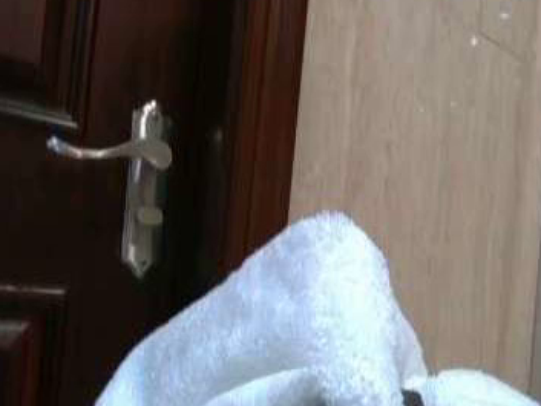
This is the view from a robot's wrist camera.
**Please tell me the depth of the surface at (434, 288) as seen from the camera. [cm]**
66.2 cm

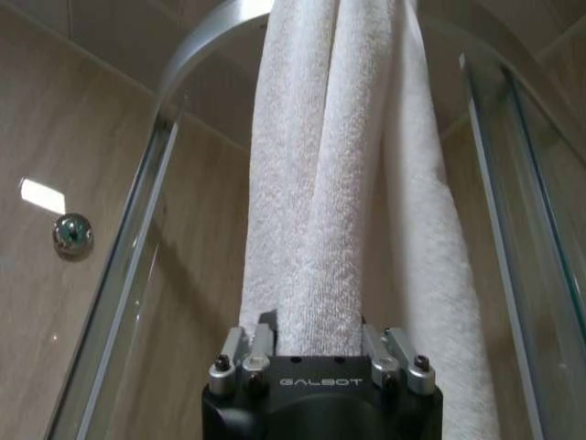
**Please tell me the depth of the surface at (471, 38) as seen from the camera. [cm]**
44.5 cm

